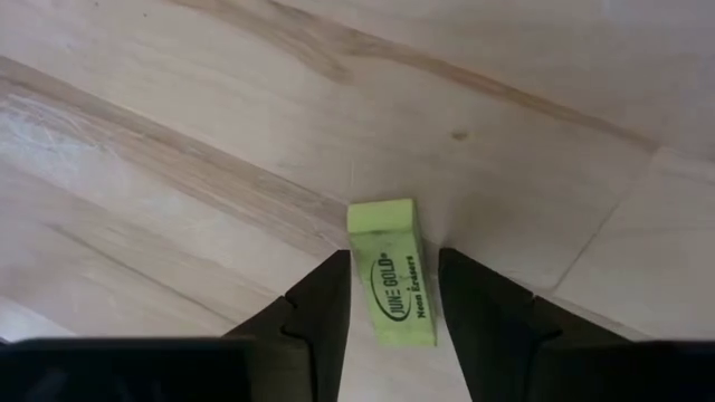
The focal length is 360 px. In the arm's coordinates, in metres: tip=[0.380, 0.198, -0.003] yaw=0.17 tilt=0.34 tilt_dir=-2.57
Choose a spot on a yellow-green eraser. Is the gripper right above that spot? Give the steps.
Yellow-green eraser: pixel (383, 229)
Where the gripper would land: (394, 263)
Error right in the picture ≈ -0.001 m
Error up in the picture ≈ 0.017 m
Picture right, in the arm's axes = (cos(yaw), sin(yaw)) = (cos(0.17), sin(0.17)) = (0.986, 0.169)
Picture up, in the arm's axes = (-sin(yaw), cos(yaw)) = (-0.169, 0.986)
Move = error right × picture right + error up × picture up = -0.001 × (0.986, 0.169) + 0.017 × (-0.169, 0.986) = (-0.004, 0.017) m
Goal = tip + move = (0.380, 0.198) + (-0.004, 0.017) = (0.376, 0.215) m
Distance to move = √((-0.004)² + 0.017²) = 0.017 m
Lined up (within 0.02 m)? 0.017 < 0.02, so yes
